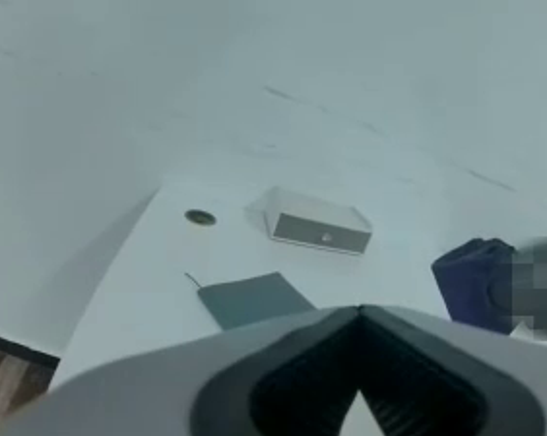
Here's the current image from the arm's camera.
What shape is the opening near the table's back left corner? Round
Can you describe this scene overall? A gripper is held over a white table that stands against a pale, scuffed wall. On the table are a white box with a grey front, a flat grey-green item that looks like a notebook, and a dark blue object off to the right. A bit of brown floor shows in the lower left corner.
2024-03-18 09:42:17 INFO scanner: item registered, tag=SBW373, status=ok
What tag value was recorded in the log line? The recorded tag is SBW373.
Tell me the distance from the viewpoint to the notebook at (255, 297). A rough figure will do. 47cm
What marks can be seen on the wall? The wall has a few thin, dark scuff lines running diagonally across it.
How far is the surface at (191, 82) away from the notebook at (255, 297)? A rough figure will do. 52cm
